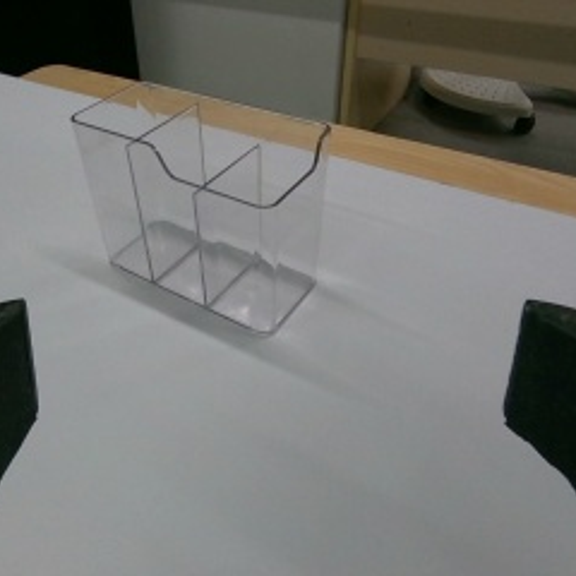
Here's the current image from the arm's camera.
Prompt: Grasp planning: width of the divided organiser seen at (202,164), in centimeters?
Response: 13.2cm.

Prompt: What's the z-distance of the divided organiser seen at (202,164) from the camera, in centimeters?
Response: 31.8cm.

